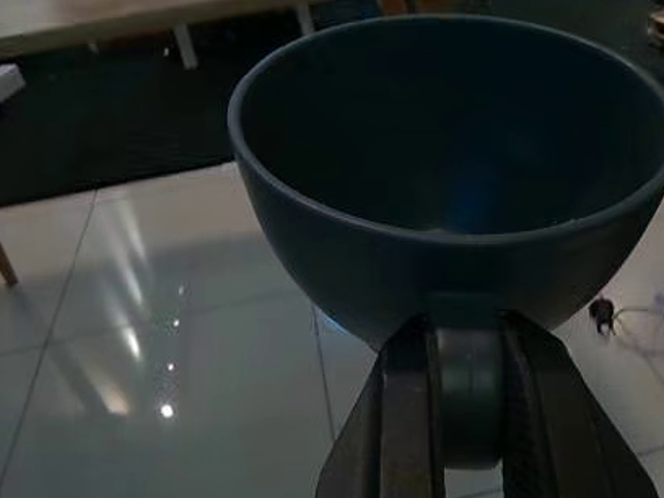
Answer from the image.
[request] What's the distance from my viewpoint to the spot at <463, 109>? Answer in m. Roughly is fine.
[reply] 0.16 m.
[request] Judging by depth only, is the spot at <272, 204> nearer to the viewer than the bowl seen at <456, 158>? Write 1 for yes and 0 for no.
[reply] 1
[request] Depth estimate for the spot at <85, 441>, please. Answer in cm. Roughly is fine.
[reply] 109 cm.
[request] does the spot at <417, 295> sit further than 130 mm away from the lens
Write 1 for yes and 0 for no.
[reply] 0
